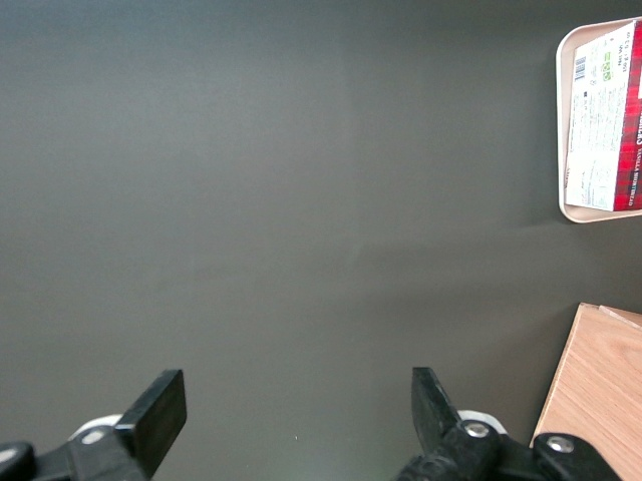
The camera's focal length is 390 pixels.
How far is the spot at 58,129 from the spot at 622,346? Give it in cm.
80.9 centimeters
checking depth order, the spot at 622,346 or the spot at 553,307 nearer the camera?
the spot at 622,346
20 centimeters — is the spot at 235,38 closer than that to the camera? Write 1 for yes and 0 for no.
0
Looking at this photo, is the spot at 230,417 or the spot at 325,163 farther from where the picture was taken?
the spot at 230,417
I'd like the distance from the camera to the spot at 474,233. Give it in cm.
56.0 centimeters
